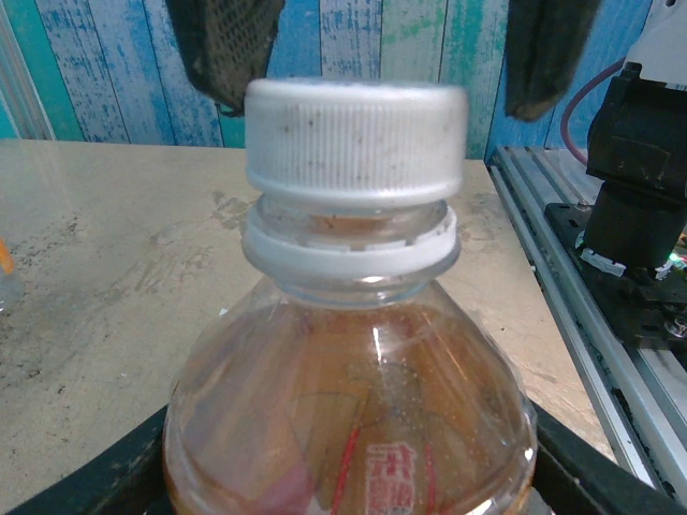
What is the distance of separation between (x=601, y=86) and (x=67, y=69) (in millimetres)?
772

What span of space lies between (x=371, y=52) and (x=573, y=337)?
17.53 inches

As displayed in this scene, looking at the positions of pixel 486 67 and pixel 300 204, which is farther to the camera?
pixel 486 67

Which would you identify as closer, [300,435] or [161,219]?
[300,435]

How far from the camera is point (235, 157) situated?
1.868 feet

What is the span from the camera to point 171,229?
403 mm

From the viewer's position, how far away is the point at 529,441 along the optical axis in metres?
0.067

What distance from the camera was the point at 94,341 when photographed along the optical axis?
0.908 feet

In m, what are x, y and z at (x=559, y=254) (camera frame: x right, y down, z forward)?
(0.192, -0.003, 0.374)

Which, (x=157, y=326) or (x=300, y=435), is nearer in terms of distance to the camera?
(x=300, y=435)

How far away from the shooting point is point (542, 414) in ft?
0.240

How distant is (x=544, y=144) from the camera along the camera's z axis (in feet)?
2.002

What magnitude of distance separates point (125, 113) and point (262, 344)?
717 mm

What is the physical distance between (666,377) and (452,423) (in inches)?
10.73

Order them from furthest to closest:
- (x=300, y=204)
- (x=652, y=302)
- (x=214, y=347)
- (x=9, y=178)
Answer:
(x=9, y=178)
(x=652, y=302)
(x=214, y=347)
(x=300, y=204)

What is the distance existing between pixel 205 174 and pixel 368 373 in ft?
1.652

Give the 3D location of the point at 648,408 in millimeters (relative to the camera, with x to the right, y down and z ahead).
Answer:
(175, 87, 239)

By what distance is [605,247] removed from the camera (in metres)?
0.327

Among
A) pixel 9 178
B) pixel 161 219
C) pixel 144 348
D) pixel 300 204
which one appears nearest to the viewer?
pixel 300 204

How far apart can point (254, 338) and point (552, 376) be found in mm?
240

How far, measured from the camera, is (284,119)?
4.6 centimetres

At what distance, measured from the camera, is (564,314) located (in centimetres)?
31.9

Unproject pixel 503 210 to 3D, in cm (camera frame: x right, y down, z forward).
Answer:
(16.6, -5.0, 43.9)
